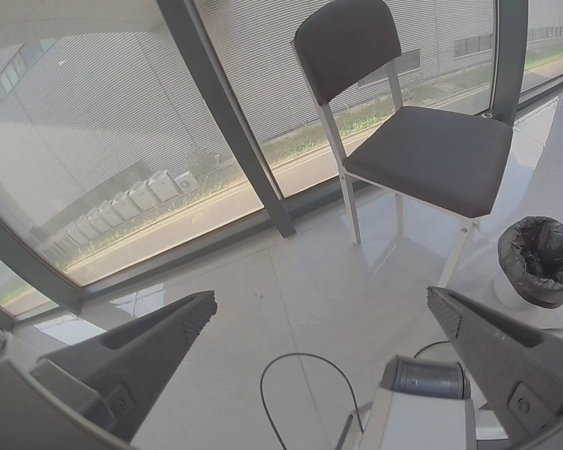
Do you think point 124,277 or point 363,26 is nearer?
point 363,26

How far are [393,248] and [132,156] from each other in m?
1.077

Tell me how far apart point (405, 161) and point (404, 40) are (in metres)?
0.658

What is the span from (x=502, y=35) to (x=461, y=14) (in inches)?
14.16

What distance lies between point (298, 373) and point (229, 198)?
722 millimetres

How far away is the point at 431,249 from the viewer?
735 mm

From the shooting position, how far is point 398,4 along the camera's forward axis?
0.519 meters

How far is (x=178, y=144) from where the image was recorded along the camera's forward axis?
31.36 inches

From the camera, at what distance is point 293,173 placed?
3.235ft

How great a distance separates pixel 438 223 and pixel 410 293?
0.316 meters

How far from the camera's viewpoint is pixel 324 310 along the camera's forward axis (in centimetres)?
76.6

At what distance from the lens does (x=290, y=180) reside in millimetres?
1009

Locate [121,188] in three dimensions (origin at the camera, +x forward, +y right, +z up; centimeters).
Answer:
(87.2, -69.1, 12.9)

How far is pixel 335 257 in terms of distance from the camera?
869 millimetres

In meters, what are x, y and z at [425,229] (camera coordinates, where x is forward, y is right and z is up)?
(0.786, 0.559, -0.035)

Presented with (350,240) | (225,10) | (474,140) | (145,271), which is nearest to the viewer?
(474,140)

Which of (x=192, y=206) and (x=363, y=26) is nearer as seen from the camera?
(x=363, y=26)

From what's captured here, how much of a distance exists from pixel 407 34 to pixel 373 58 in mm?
454

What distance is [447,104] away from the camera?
0.880m

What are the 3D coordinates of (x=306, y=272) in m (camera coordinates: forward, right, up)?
(0.877, 0.094, -0.186)

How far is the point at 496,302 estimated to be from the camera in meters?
0.533

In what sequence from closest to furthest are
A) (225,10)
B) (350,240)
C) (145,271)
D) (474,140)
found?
(474,140) → (225,10) → (350,240) → (145,271)

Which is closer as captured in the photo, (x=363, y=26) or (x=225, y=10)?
(x=363, y=26)
